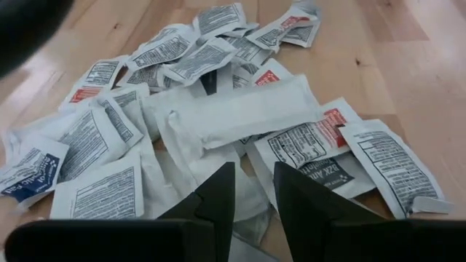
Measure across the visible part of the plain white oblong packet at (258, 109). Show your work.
True size ≈ 8.5 cm
Edge pixels: (176, 134), (312, 93)
Apparent size = sqrt((312 - 176)^2 + (134 - 93)^2) = 142 px
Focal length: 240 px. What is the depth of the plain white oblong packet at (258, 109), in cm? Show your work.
Depth = focal length * true size / apparent size = 240 * 8.5 / 142 = 14.4 cm
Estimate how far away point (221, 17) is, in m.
0.204
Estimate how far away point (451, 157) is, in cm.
12.0
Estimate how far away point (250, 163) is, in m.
0.126
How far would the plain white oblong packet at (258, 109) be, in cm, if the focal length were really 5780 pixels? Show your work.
Depth = focal length * true size / apparent size = 5780 * 8.5 / 142 = 346.0 cm
